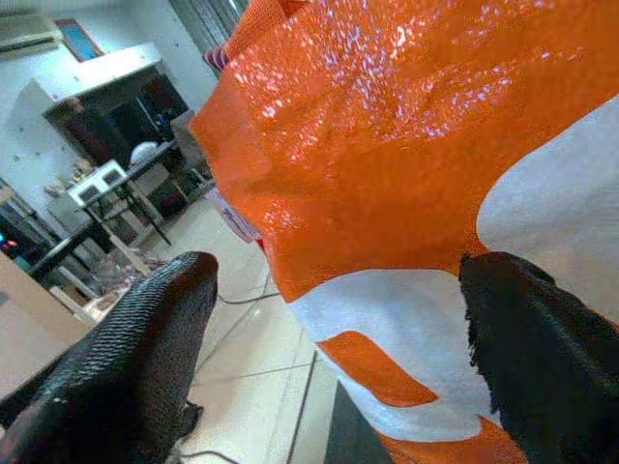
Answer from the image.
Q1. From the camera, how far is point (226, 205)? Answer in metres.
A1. 0.288 m.

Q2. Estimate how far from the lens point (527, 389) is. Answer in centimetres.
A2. 7.3 cm.

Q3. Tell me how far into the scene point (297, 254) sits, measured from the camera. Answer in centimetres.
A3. 20.7 cm.

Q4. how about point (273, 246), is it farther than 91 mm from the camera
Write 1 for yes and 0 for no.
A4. 1

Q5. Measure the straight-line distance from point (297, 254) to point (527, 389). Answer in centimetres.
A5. 14.3 cm.

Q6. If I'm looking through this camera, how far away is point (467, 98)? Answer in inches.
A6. 4.8 in.

